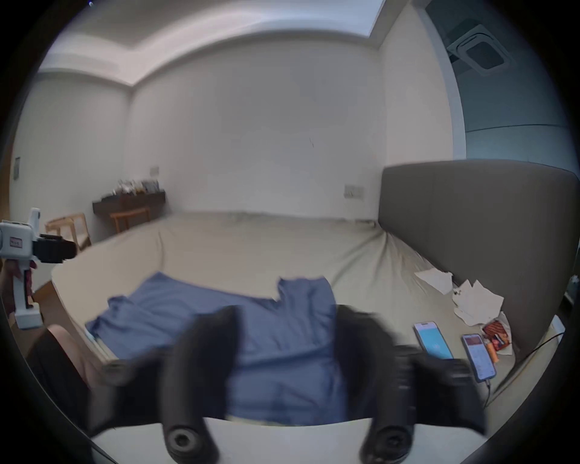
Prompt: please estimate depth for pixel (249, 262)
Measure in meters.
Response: It's about 0.68m away.

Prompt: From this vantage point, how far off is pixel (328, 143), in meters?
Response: 1.33m from the camera.

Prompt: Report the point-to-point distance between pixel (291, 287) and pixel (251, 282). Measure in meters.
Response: I get 0.14m.

